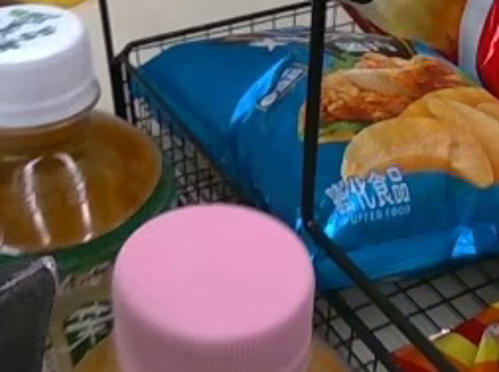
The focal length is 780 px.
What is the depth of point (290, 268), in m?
0.113
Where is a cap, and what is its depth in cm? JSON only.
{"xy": [210, 280], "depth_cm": 11.1}
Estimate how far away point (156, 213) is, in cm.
18.9
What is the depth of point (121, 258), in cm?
11.3
